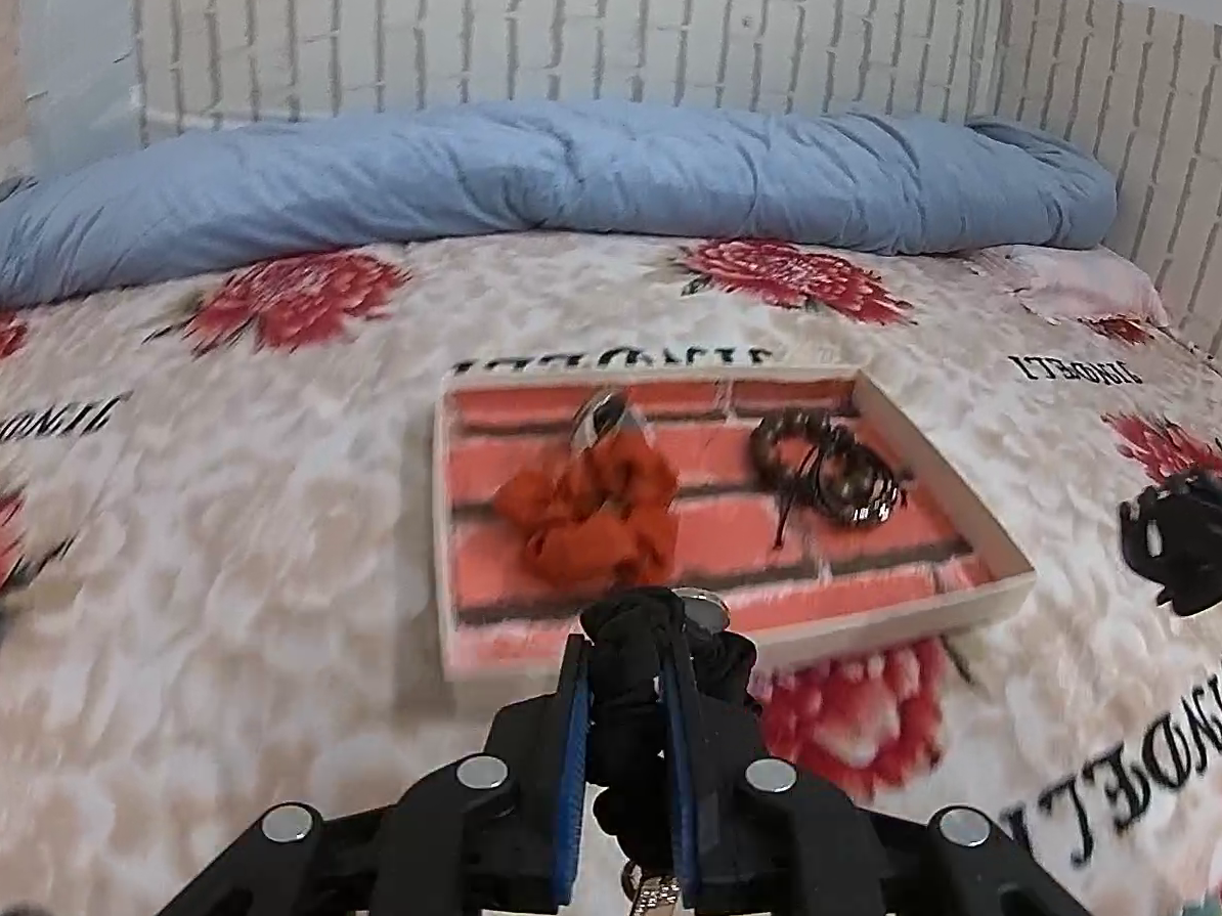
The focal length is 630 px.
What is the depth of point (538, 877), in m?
0.061
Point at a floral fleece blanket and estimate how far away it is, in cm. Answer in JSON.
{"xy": [121, 555], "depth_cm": 29.8}
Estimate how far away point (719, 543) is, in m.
0.357
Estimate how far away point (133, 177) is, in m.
0.594
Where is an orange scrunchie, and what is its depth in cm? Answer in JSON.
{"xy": [599, 523], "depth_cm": 30.8}
